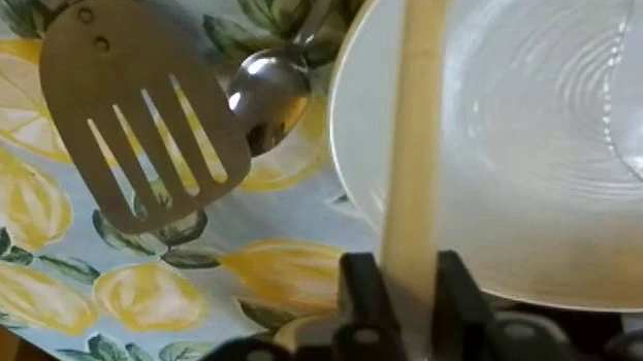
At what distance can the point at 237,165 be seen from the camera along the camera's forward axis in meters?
0.279

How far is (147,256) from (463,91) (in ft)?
0.656

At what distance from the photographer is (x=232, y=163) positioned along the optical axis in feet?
0.915

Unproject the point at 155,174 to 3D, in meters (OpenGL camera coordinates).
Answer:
(-0.067, 0.002, -0.300)

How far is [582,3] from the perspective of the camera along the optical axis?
0.759ft

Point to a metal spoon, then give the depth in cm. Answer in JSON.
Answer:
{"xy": [269, 95], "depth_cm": 26.9}

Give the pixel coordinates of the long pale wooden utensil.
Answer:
[424,39]

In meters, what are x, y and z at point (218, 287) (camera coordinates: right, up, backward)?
(-0.057, -0.059, -0.410)

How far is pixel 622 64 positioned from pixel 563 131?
0.035 metres

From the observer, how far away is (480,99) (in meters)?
0.269

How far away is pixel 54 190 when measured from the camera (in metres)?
0.350

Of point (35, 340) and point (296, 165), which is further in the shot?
point (35, 340)

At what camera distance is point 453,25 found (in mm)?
232

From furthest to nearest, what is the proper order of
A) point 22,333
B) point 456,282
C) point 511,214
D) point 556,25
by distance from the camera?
point 22,333 > point 511,214 > point 556,25 > point 456,282

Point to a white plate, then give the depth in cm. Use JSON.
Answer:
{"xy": [637, 70], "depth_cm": 25.4}

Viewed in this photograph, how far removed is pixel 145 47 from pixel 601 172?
17.6 centimetres

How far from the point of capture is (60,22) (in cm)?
25.7

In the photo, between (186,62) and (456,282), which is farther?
(186,62)

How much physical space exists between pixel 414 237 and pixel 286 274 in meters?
0.241

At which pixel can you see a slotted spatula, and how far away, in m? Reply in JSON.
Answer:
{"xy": [135, 106], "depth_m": 0.271}

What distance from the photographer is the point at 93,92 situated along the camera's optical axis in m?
0.270
